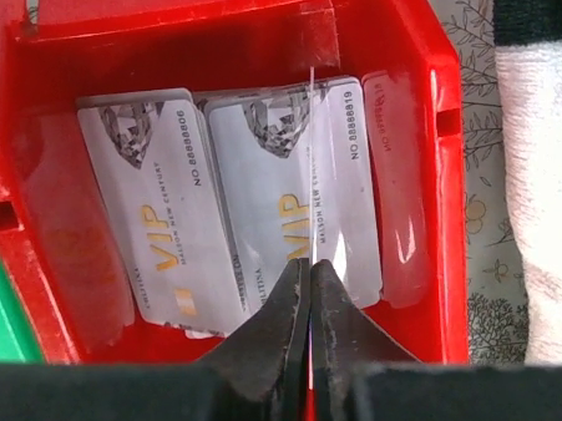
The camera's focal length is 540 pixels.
How far away does the surface at [482, 349] sit from the point where this was shot (inches)? Answer in a sentence.
Answer:
The range from the camera to the surface at [482, 349] is 10.7 inches.
Range to the surface at [104, 18] (inches)? Answer in a sentence.
Answer:
The surface at [104, 18] appears at a camera distance of 5.8 inches.
The surface at [282, 359] is how far from the camera (inches)? Answer in a sentence.
Answer:
The surface at [282, 359] appears at a camera distance of 3.2 inches.
Depth check: which is nearer the camera, the surface at [46, 71] or the surface at [175, 353]? Answer in a sentence.
Answer:
In the comparison between the surface at [46, 71] and the surface at [175, 353], the closer to the camera is the surface at [46, 71].
How far into the scene is the surface at [386, 248], counting from the camera (inches)? Answer in a sentence.
Answer:
The depth of the surface at [386, 248] is 8.2 inches.
Estimate the distance between the camera and the surface at [533, 147]. I need it in inches. Answer in a sentence.
Answer:
The surface at [533, 147] appears at a camera distance of 5.6 inches.
